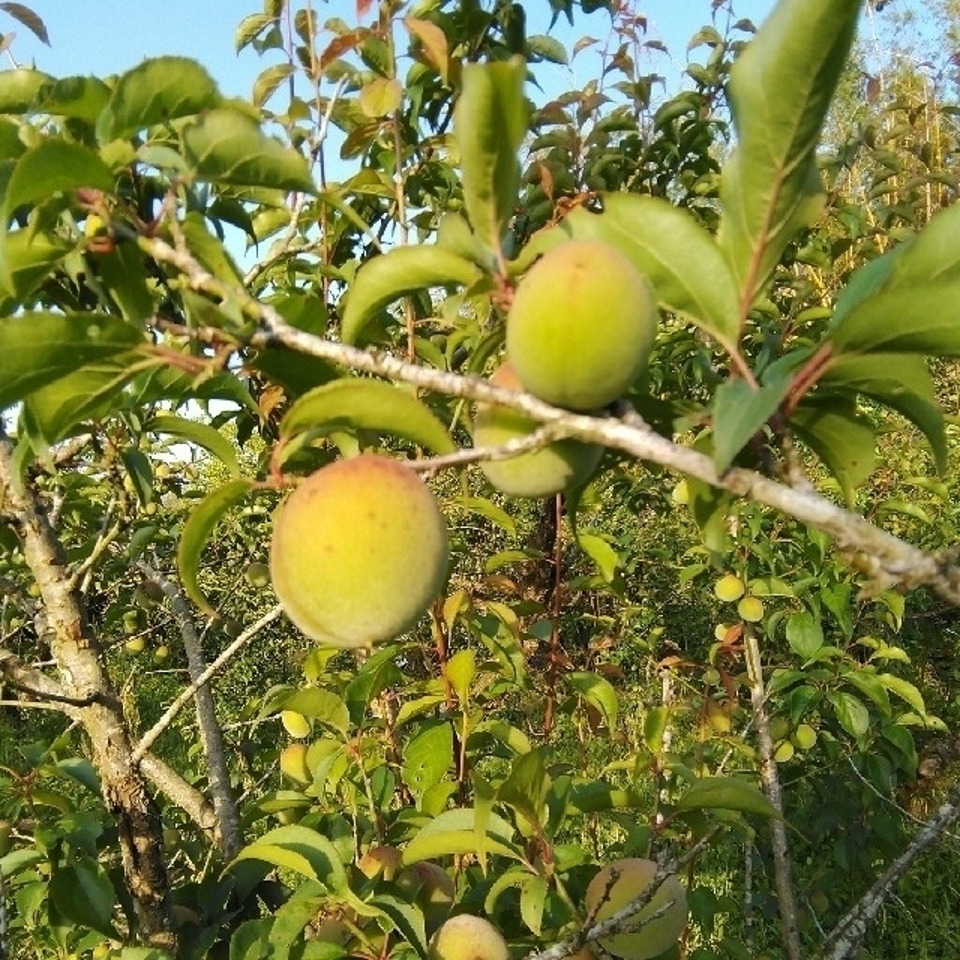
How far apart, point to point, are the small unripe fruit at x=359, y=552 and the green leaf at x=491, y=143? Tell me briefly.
Roughly 99 mm.

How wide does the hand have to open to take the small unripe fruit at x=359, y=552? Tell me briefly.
Somewhere near 43 mm.

